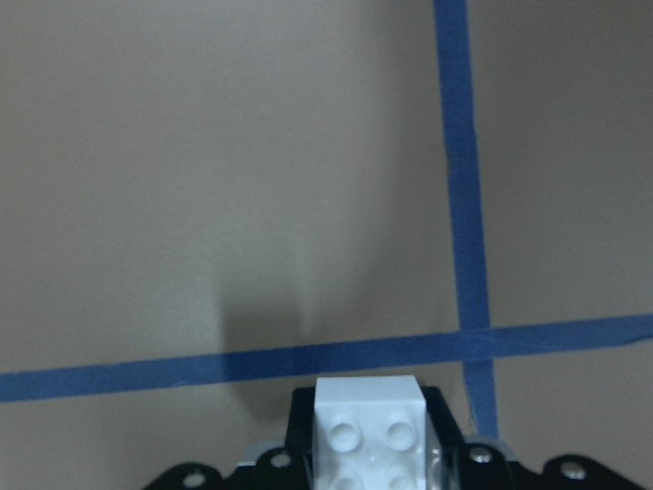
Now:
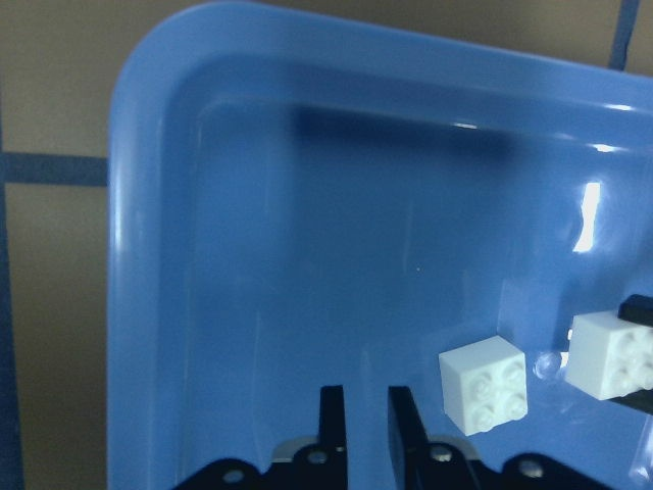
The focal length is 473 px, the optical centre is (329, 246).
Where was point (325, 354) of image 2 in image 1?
out of view
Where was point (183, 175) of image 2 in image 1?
out of view
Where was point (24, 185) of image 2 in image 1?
out of view
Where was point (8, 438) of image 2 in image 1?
out of view
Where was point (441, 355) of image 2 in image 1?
out of view
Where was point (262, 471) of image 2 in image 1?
on the gripper
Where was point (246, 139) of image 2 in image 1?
out of view
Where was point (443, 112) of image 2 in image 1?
out of view
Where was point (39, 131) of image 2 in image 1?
out of view
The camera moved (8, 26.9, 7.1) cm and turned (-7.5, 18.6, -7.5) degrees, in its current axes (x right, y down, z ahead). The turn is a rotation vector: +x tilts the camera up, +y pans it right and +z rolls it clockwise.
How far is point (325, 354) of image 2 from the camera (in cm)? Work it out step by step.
Match in image 1: out of view, so can't triangulate
Depth by eye ≈ 19.9 cm
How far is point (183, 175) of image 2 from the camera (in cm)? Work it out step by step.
Match in image 1: out of view, so can't triangulate
Depth by eye ≈ 16.1 cm
